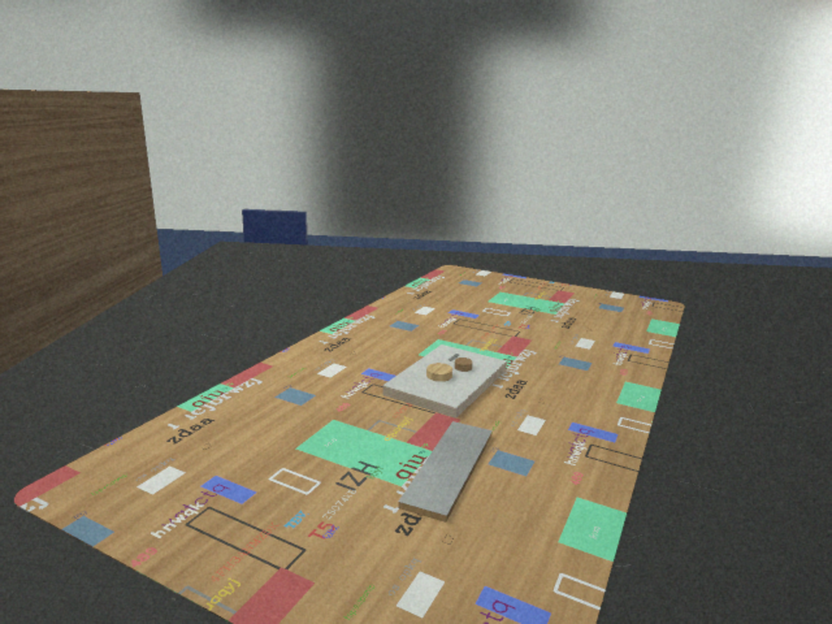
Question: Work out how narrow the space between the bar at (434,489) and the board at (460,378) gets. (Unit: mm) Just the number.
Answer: 14

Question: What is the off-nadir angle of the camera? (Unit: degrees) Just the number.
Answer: 70

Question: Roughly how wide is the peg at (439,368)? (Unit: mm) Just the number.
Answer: 23

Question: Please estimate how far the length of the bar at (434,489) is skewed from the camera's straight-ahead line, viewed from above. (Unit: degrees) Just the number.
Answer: 21

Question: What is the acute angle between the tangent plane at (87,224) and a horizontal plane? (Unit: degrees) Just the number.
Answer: 90

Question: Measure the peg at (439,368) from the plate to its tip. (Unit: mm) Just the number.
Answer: 7

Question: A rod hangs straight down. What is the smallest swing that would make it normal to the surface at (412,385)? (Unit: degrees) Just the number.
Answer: 1

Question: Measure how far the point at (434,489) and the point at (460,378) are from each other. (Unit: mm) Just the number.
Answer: 150

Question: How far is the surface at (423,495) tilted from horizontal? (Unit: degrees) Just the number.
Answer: 0

